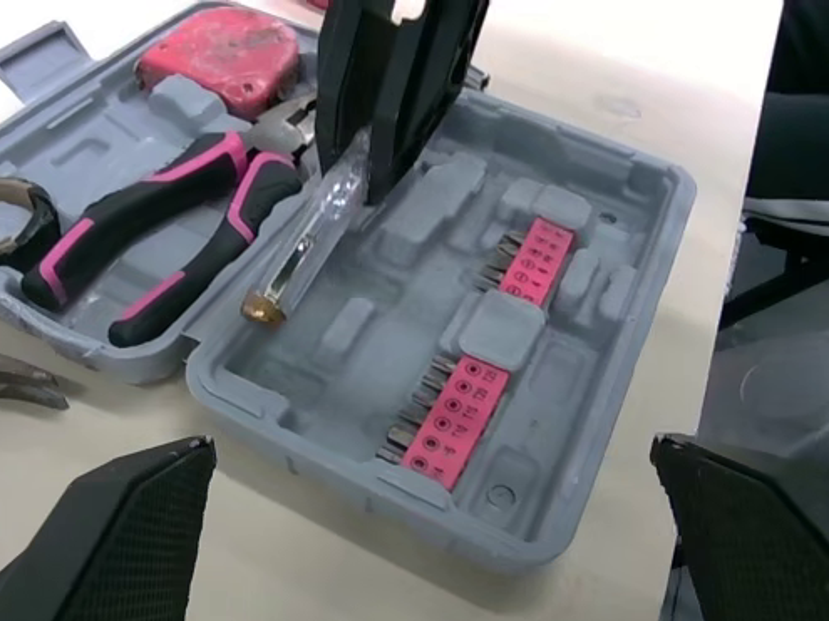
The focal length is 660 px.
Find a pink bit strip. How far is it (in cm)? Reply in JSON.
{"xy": [447, 436], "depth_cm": 18.7}
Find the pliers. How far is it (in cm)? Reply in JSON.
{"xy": [258, 158], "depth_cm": 24.9}
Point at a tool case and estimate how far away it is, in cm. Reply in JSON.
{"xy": [314, 389], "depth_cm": 20.0}
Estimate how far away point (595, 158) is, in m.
0.273
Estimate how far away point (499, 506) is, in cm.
18.9
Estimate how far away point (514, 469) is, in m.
0.197
